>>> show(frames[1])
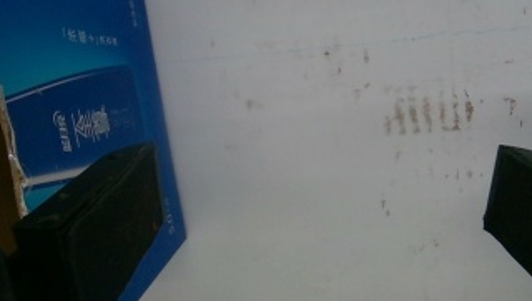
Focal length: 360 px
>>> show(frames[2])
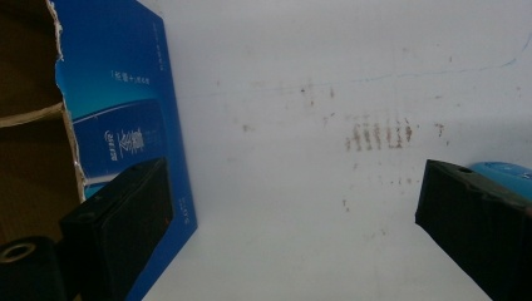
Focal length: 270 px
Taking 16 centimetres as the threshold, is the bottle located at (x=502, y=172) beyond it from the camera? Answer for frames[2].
yes
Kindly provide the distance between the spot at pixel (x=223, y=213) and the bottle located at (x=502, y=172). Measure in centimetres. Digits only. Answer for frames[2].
29.6
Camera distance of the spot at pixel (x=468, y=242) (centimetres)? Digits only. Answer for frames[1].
31.0
